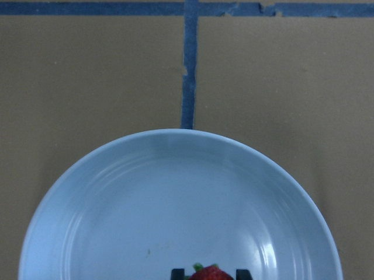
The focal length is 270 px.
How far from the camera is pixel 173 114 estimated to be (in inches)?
7.44

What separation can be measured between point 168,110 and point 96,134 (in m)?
0.05

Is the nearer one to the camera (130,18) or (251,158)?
(251,158)

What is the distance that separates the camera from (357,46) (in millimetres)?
181

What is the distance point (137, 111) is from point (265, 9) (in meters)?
0.11

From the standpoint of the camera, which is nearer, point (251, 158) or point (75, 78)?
point (251, 158)

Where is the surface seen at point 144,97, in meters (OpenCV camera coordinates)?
(-0.031, -0.029, 0.189)

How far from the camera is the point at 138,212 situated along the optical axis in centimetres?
18.6

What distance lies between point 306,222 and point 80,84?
177 mm

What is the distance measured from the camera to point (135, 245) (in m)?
0.19

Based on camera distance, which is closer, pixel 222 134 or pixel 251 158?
pixel 251 158

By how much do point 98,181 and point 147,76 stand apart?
0.259ft

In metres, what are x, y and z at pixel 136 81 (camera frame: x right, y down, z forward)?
(-0.036, -0.041, 0.190)

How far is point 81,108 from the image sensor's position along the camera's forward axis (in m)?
0.19

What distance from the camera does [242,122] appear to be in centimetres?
18.6

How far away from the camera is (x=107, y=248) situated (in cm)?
18.7

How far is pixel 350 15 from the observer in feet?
0.59

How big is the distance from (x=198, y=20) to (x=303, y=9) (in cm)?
7.2

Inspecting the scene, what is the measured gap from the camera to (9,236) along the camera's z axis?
19.5 centimetres

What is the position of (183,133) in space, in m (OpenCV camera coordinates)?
(-0.002, -0.004, 0.166)

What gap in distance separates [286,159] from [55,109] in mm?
166
